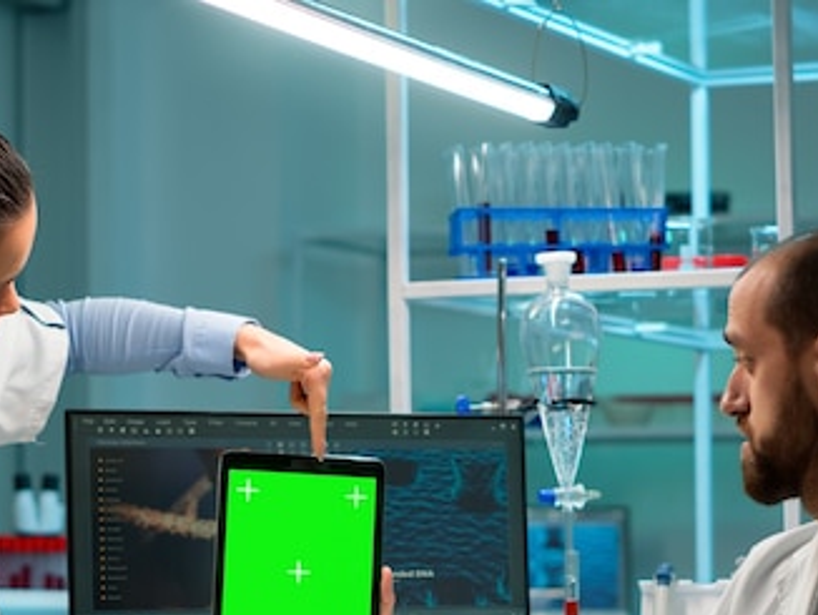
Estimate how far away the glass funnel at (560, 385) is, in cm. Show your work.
Edge pixels: (560, 250), (560, 491)
Physical size ≈ 35.6 cm
Size in the image = 491 − 250 = 241 px
Focal length ≈ 2250 px
Depth = focal length × physical size ÷ size in the image = 2250 × 35.6 ÷ 241 = 332.4 cm
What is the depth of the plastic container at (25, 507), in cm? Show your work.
Edge pixels: (22, 471), (26, 534)
Physical size ≈ 16.1 cm
Size in the image = √((26 − 22)² + (534 − 471)²) = 63 px
Depth = focal length × physical size ÷ size in the image = 2250 × 16.1 ÷ 63 = 575.0 cm
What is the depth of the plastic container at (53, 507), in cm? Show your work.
Edge pixels: (51, 473), (51, 534)
Physical size ≈ 15.8 cm
Size in the image = 534 − 473 = 61 px
Depth = focal length × physical size ÷ size in the image = 2250 × 15.8 ÷ 61 = 582.8 cm
